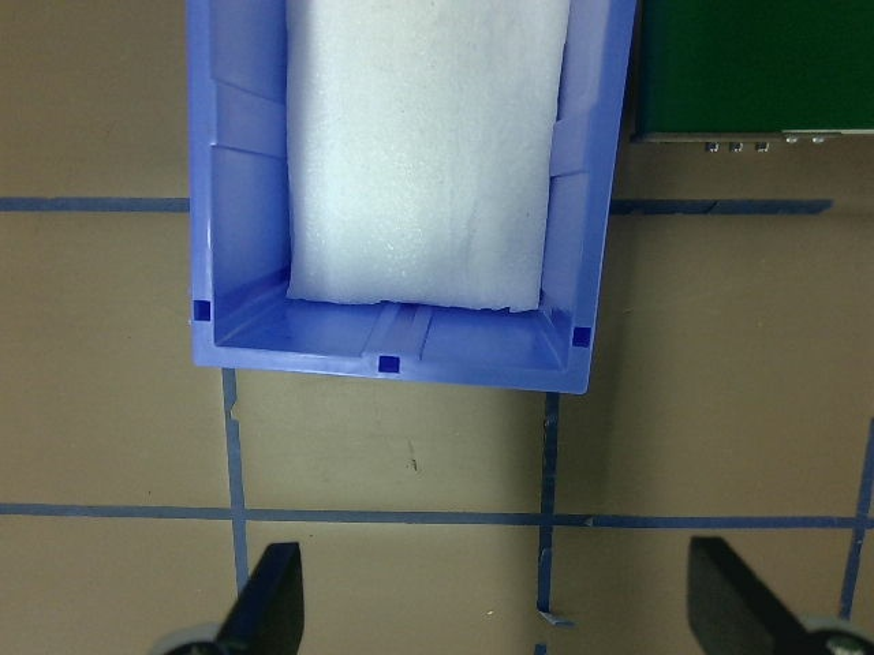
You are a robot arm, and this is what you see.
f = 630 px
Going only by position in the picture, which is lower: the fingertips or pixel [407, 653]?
pixel [407, 653]
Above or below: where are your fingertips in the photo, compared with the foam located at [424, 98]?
below
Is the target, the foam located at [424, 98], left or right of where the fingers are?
left
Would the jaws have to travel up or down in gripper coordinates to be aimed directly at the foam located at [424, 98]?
up
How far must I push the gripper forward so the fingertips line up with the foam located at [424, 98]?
roughly 242 mm
